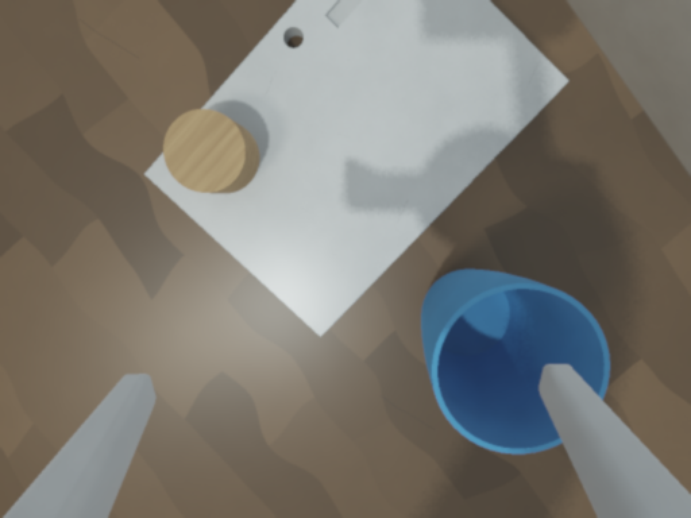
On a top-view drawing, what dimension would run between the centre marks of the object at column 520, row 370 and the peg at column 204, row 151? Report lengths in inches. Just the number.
7

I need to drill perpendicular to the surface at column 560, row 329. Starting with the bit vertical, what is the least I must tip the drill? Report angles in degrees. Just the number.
86

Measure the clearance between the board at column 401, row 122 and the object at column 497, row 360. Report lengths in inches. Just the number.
1

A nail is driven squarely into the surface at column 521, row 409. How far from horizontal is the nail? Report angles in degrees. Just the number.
4

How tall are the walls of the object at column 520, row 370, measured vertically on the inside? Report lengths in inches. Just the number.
4

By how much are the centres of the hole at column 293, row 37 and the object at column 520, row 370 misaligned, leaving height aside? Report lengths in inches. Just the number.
8

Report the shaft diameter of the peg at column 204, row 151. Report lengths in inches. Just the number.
2

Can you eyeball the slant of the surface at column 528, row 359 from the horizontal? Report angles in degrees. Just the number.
84

